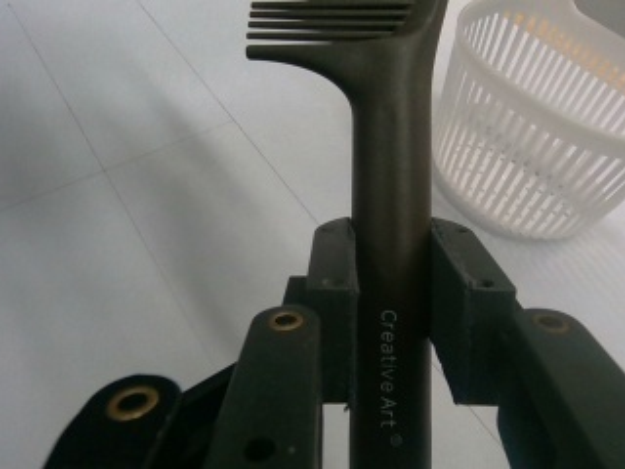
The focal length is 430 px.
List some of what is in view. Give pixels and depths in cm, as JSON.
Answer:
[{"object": "dark comb", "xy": [387, 147], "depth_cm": 8.0}]

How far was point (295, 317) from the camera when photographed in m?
0.068

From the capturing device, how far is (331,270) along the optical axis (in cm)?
7.6

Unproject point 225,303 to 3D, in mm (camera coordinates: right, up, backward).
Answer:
(-46, -37, -234)

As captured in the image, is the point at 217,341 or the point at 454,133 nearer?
the point at 217,341

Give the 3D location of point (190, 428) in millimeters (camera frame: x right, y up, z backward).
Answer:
(-17, -28, -63)

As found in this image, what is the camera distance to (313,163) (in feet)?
0.960

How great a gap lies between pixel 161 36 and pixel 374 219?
356 millimetres

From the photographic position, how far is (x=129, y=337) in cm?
22.4

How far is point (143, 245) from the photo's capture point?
0.833ft

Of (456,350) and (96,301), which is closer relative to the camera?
(456,350)

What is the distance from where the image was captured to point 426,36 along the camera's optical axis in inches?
3.21

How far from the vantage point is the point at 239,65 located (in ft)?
1.146

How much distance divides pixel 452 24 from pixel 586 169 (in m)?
0.264

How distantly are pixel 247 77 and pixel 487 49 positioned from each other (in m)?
0.181

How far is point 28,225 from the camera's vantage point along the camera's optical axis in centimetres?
26.0

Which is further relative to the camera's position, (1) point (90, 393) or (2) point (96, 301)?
(2) point (96, 301)

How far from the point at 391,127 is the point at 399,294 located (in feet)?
0.107
